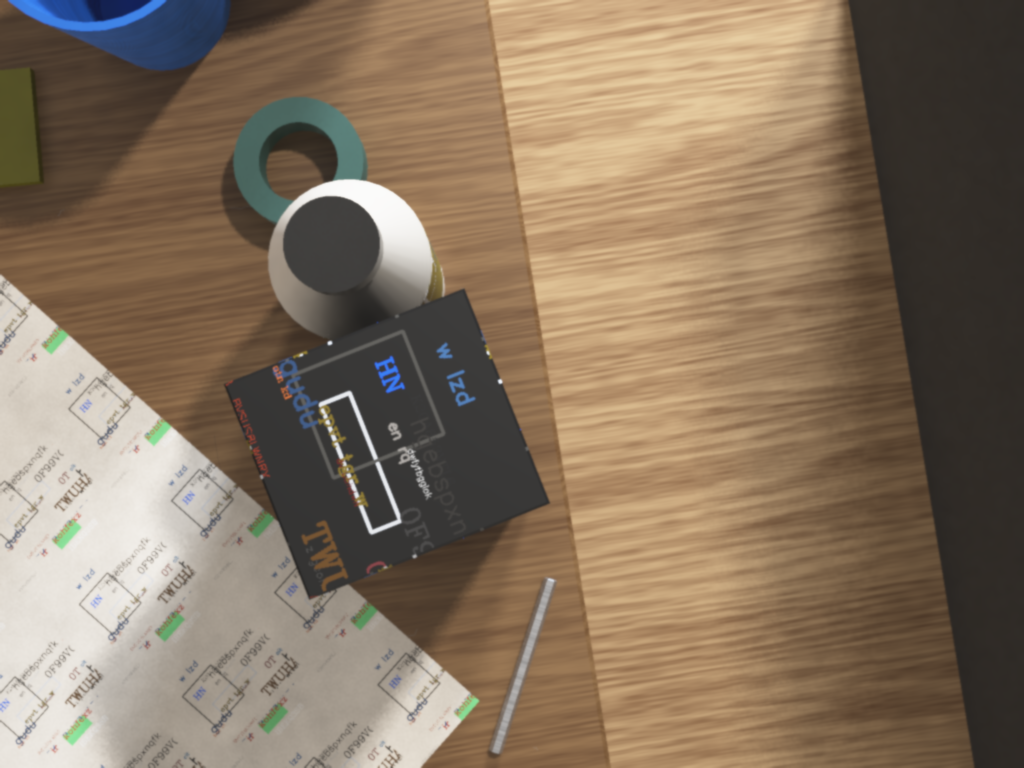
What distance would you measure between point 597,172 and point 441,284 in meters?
0.842

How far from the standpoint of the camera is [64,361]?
25.24 inches

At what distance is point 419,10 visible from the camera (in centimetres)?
64.4

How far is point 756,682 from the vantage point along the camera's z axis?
1423mm

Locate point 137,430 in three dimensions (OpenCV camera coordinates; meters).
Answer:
(-0.155, 0.019, 0.640)

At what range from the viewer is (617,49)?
4.707 ft

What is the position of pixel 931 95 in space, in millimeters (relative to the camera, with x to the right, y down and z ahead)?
(333, -229, 1227)

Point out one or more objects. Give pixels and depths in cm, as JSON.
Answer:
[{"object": "box", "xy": [386, 443], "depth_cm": 44.4}, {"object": "bottle", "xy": [351, 258], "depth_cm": 47.5}]

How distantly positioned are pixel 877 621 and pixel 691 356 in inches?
11.73

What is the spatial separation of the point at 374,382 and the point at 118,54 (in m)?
0.228

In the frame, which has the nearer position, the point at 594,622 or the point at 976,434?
the point at 976,434

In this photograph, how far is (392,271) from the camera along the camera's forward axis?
0.503 meters

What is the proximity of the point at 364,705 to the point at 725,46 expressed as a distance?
94.9 cm

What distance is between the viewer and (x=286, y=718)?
25.12 inches

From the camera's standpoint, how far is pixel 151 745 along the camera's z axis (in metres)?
0.638

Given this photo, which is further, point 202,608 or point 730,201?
point 730,201

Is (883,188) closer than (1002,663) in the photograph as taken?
No

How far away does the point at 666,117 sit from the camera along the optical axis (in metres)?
1.433
